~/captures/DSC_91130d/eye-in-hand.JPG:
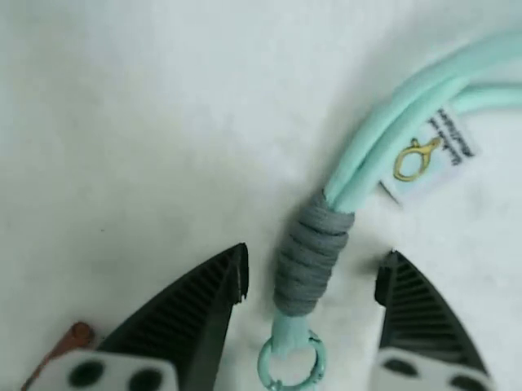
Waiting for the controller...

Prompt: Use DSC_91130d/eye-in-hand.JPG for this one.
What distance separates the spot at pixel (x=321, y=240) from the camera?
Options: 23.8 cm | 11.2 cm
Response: 11.2 cm

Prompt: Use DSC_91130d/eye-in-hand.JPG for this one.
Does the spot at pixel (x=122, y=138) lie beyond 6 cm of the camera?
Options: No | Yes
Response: Yes

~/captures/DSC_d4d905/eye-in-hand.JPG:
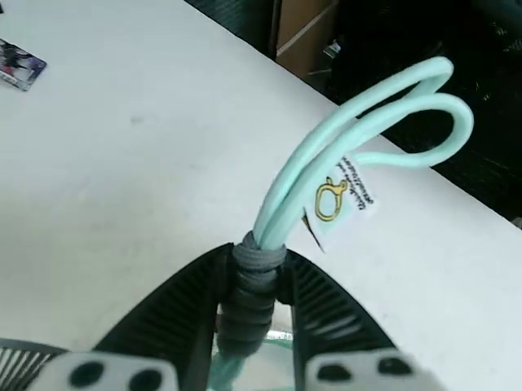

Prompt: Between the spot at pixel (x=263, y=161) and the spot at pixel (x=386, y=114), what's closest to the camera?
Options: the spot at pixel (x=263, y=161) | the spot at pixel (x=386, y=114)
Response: the spot at pixel (x=386, y=114)

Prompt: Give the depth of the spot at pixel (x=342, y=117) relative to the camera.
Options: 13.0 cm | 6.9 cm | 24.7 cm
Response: 13.0 cm

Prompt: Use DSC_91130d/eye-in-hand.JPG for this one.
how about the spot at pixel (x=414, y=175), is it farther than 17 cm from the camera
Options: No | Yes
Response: No

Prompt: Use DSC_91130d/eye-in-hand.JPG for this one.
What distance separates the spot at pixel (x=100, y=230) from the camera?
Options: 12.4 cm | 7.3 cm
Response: 12.4 cm

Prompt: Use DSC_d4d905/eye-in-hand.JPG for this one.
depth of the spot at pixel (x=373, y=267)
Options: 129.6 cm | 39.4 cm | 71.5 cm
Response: 39.4 cm

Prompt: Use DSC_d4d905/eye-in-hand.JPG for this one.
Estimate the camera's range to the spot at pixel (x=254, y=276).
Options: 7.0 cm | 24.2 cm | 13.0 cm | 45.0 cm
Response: 13.0 cm

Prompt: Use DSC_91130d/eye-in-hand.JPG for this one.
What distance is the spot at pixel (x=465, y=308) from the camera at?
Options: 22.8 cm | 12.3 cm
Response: 12.3 cm

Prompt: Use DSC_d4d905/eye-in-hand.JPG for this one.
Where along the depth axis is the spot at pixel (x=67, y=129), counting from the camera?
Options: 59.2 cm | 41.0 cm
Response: 41.0 cm

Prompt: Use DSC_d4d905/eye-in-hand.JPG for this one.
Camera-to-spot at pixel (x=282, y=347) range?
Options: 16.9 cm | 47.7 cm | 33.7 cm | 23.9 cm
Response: 33.7 cm

